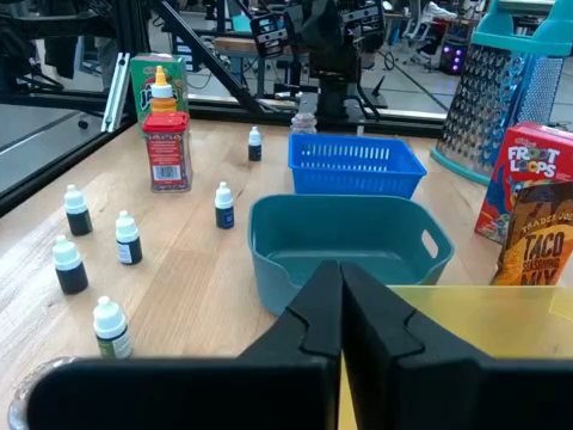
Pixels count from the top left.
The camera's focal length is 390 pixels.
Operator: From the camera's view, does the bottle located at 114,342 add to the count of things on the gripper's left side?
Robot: Yes.
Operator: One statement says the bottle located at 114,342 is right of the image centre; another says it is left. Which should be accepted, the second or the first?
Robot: The second.
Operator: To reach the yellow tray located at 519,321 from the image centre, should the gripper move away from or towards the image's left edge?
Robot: Away from.
